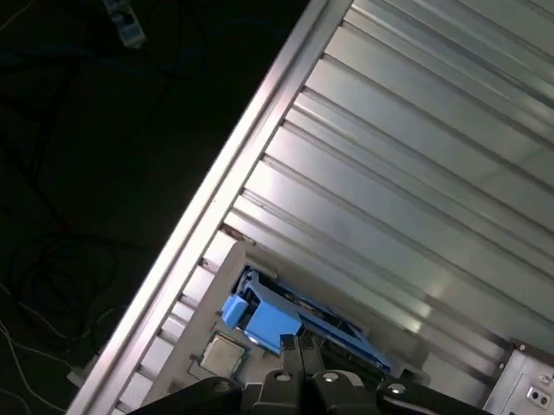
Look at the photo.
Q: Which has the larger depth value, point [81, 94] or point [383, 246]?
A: point [81, 94]
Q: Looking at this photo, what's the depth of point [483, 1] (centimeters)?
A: 39.2 cm
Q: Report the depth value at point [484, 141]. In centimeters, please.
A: 38.6 cm
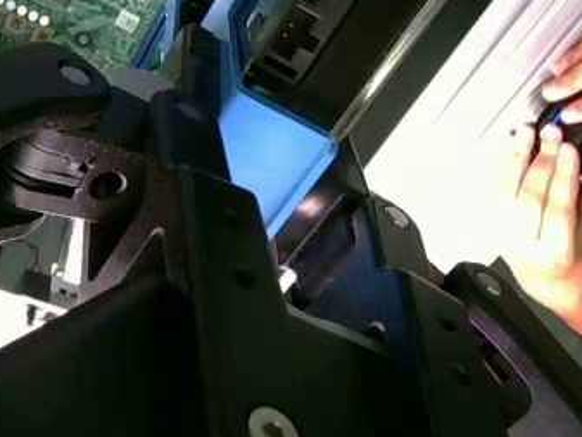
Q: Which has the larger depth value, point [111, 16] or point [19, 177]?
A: point [111, 16]
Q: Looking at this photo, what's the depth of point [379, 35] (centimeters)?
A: 13.7 cm
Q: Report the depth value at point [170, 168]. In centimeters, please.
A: 9.9 cm
